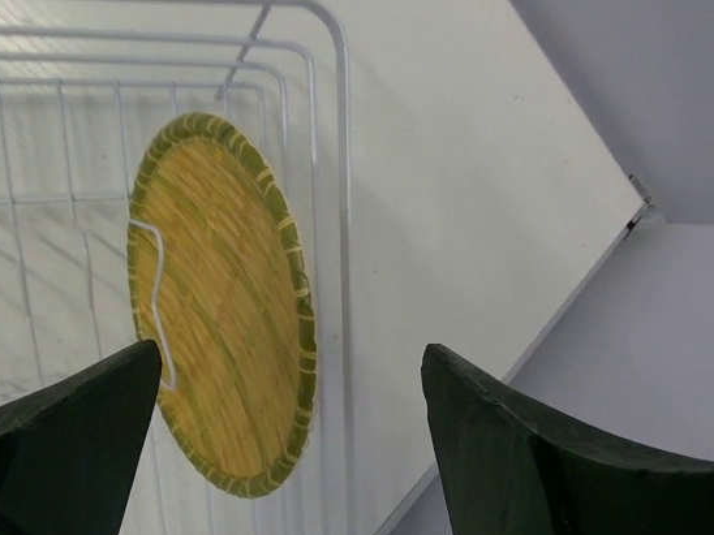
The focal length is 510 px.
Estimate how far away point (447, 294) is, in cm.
38.8
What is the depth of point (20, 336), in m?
0.302
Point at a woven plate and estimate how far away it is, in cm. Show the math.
Position in the image: (226, 305)
Opposite edges: (190, 114), (254, 498)
Apparent span = √((254 − 190)² + (498 − 114)²) = 389 px
True span ≈ 16.8 cm
Distance = focal length × true span ÷ apparent span = 510 × 16.8 ÷ 389 = 22.0 cm
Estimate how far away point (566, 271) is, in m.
0.419
